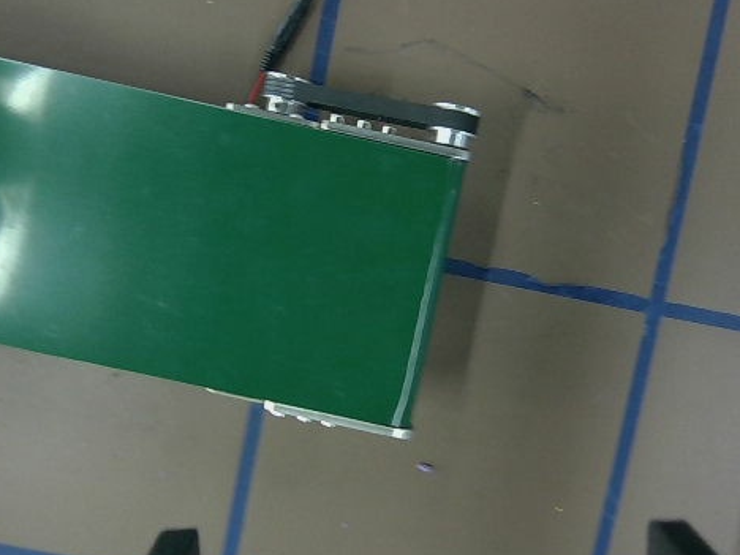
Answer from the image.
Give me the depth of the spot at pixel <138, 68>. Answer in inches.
17.6 in
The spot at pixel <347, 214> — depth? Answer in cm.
39.1 cm
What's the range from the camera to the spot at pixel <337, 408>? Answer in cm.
39.9 cm
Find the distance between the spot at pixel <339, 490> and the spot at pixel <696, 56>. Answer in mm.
357 mm
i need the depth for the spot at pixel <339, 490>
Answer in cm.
47.6 cm
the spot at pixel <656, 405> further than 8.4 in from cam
yes
